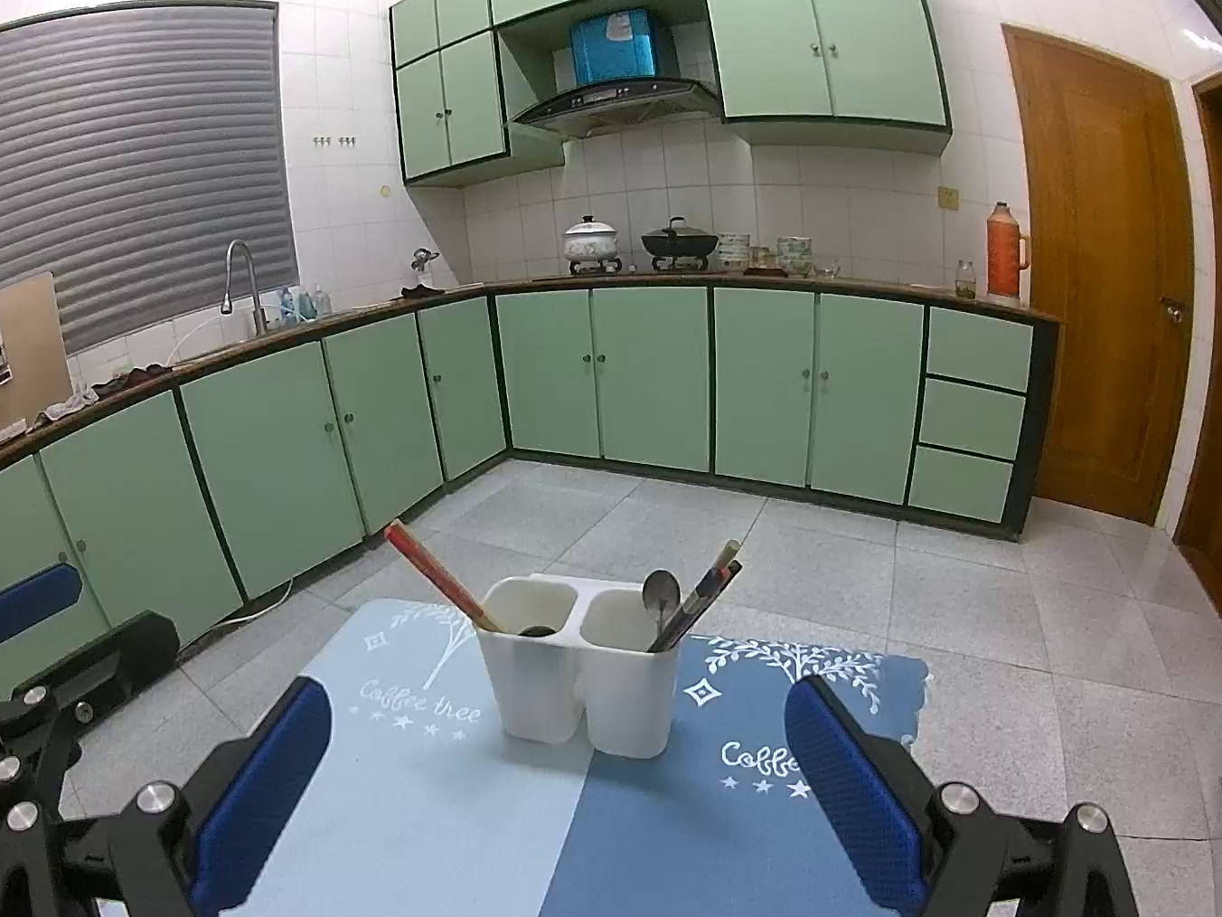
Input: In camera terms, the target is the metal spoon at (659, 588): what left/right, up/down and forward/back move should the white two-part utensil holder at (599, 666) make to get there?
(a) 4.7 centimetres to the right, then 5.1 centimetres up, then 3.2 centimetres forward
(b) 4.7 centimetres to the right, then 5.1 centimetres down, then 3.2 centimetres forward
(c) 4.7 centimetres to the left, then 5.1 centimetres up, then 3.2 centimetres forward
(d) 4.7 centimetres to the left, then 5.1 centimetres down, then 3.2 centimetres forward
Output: a
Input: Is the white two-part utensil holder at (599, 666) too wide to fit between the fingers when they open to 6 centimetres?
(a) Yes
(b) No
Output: a
